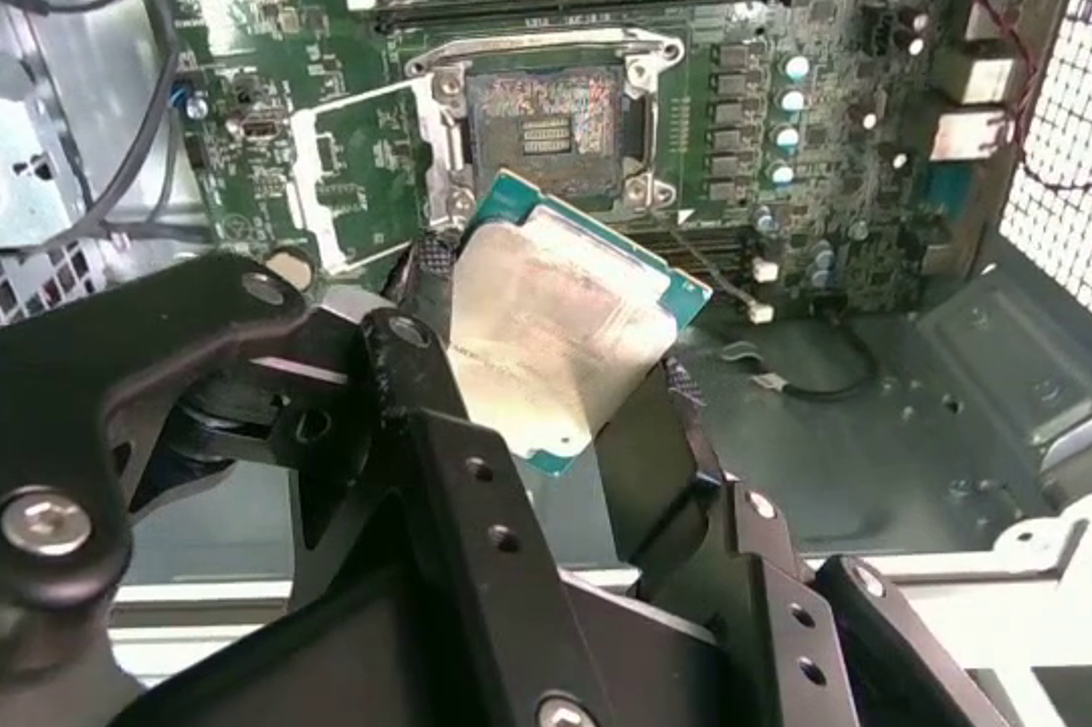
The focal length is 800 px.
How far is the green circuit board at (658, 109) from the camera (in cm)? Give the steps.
Physical size ≈ 29.0 cm
Opposite edges: (184, 109), (977, 109)
Apparent size = 977 − 184 = 793 px
Distance from the camera = focal length × physical size ÷ apparent size = 800 × 29.0 ÷ 793 = 29.3 cm
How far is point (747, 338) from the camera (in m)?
0.353
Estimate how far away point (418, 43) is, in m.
0.294
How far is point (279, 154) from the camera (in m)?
0.320
